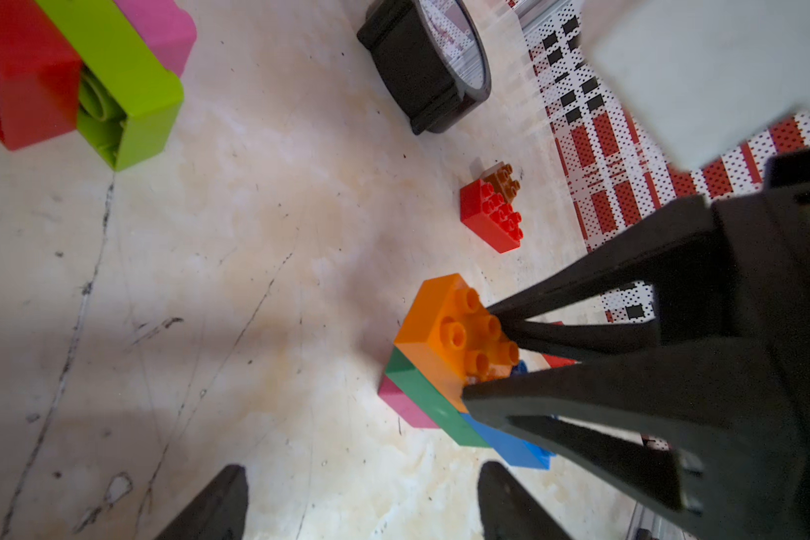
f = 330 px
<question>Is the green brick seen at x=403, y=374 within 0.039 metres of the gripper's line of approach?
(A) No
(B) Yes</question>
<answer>(B)</answer>
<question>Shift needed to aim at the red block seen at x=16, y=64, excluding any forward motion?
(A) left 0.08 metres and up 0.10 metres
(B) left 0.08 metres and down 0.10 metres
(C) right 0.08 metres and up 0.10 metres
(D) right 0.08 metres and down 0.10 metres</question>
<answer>(A)</answer>
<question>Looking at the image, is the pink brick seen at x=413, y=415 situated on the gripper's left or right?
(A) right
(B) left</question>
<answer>(A)</answer>
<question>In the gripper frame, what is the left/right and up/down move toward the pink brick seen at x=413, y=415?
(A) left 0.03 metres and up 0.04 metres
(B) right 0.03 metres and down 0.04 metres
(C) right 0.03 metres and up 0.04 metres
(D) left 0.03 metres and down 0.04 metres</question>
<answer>(B)</answer>
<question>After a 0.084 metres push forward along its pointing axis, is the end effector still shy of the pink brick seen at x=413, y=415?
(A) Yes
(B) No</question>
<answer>(B)</answer>
